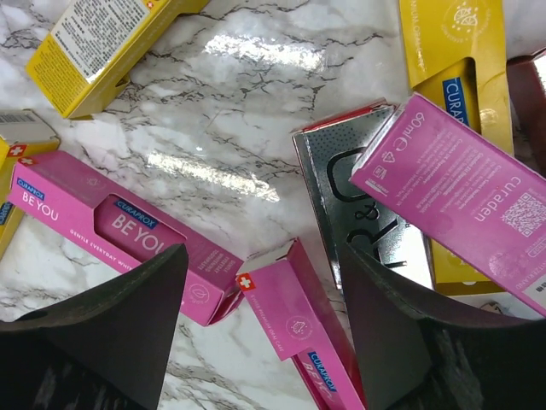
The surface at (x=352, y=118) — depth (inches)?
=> 5.7 inches
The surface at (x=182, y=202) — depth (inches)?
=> 9.0 inches
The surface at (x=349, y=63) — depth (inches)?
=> 7.0 inches
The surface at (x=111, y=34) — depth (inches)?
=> 6.7 inches
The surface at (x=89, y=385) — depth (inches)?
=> 2.8 inches
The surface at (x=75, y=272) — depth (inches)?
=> 10.9 inches
